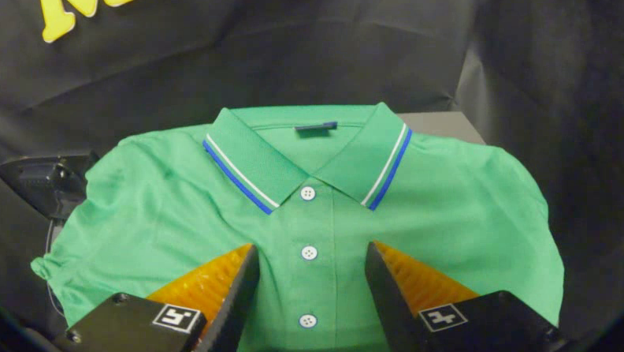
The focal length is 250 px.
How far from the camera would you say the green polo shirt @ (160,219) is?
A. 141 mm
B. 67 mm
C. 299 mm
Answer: A
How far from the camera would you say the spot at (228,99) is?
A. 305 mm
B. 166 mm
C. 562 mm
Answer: C
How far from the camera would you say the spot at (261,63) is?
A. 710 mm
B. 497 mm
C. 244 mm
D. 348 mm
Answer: B
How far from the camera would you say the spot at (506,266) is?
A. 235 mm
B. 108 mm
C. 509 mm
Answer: B
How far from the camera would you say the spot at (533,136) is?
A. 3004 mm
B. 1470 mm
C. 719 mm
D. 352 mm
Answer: D
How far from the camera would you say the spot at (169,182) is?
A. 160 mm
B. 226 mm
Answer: A
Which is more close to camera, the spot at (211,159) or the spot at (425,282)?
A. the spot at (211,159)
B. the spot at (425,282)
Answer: B
